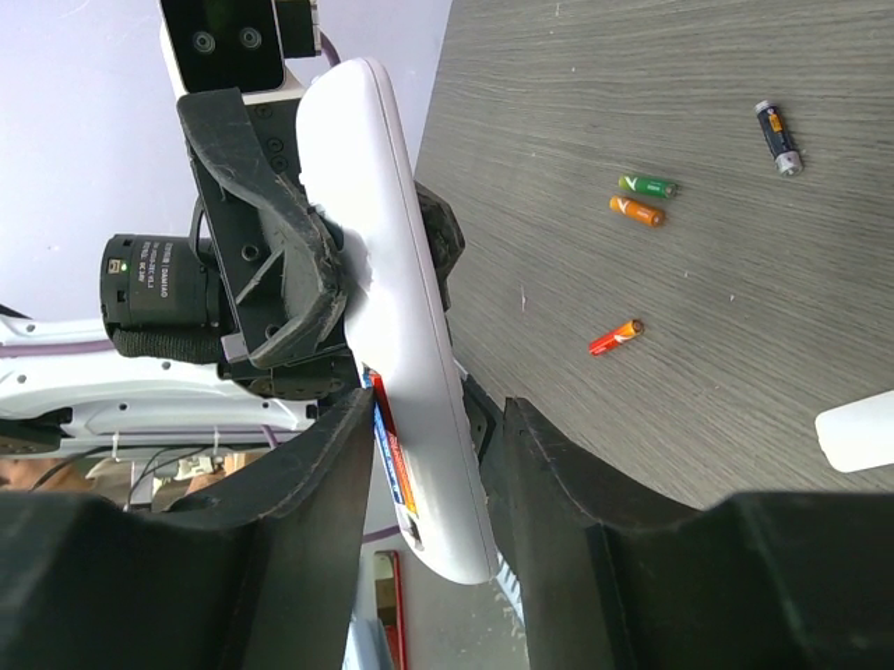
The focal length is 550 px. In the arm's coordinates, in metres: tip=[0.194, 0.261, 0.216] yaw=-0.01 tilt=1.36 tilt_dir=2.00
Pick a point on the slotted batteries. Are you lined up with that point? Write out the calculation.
Slotted batteries: at (386, 450)
Where the gripper would land if lowered straight down: (848, 422)
Error right in the picture ≈ -0.010 m
Error up in the picture ≈ -0.013 m
Picture right, in the arm's axes = (cos(yaw), sin(yaw)) = (cos(-0.01), sin(-0.01)) = (1.000, -0.010)
Picture up, in the arm's axes = (-sin(yaw), cos(yaw)) = (0.010, 1.000)
Move = error right · picture right + error up · picture up = -0.010 · (1.000, -0.010) + (-0.013) · (0.010, 1.000) = (-0.010, -0.013) m
Target = tip + move = (0.194, 0.261) + (-0.010, -0.013) = (0.184, 0.248) m
Length of the move = √((-0.010)² + (-0.013)²) = 0.016 m
Lined up (within 0.02 m)? 0.016 < 0.02, so yes
